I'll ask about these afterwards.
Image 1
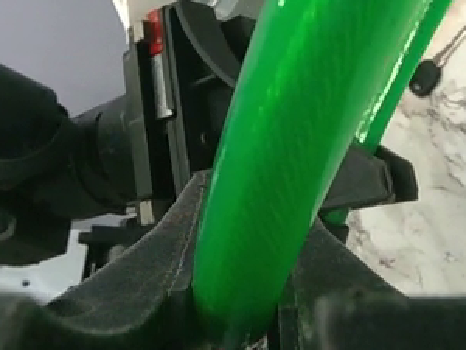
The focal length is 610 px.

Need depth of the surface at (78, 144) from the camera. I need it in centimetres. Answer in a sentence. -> From the viewpoint of this photo, the surface at (78, 144) is 31 cm away.
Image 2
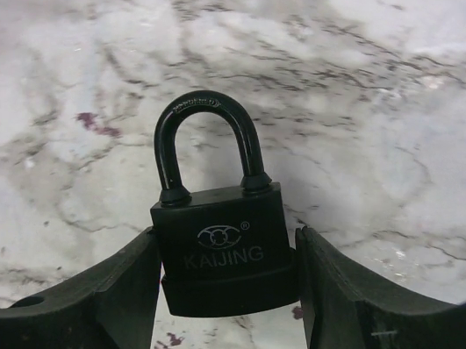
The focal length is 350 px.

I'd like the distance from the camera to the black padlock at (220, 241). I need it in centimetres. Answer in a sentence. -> From the look of it, the black padlock at (220, 241) is 13 cm from the camera.
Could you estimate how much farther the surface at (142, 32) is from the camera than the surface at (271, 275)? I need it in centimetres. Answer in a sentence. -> Behind the surface at (271, 275), at a greater camera distance, sits the surface at (142, 32), by 4 cm.
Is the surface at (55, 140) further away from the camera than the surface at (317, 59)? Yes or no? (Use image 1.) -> yes
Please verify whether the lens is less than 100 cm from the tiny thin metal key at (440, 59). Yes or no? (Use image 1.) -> yes
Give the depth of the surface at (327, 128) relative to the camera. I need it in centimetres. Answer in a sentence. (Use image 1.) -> The depth of the surface at (327, 128) is 7 cm.
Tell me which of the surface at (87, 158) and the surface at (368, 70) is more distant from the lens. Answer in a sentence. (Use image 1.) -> Given the surface at (87, 158) and the surface at (368, 70), the farther one from the lens is the surface at (87, 158).
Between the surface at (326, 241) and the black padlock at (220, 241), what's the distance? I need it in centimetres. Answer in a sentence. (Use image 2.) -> As the crow flies, the surface at (326, 241) to the black padlock at (220, 241) is 4 cm.
